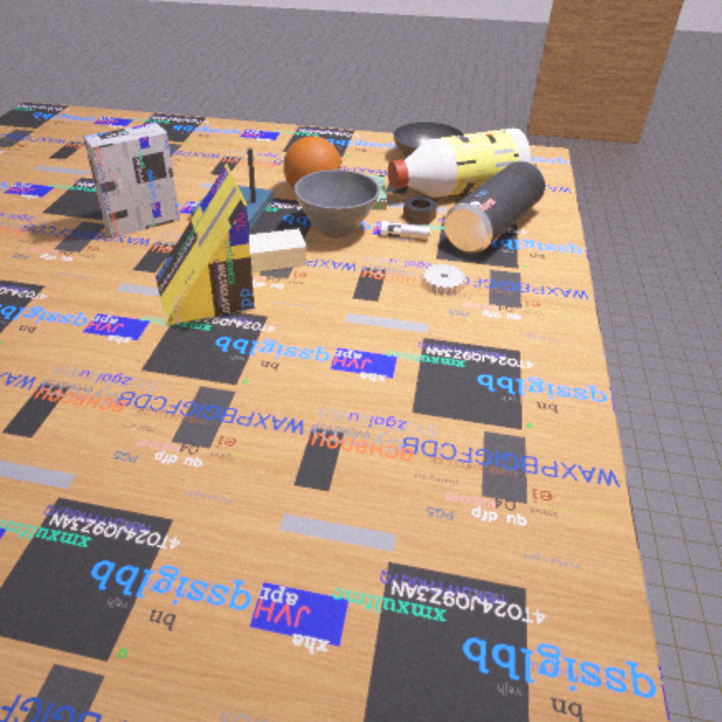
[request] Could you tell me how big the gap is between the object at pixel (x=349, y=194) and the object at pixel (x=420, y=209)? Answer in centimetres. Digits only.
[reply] 4.1
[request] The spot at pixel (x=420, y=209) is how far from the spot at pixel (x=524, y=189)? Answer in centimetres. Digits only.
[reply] 10.8
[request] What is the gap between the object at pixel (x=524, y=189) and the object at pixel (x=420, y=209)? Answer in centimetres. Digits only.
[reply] 3.0
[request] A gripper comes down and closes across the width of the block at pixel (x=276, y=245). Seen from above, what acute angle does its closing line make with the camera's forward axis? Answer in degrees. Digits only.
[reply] 17
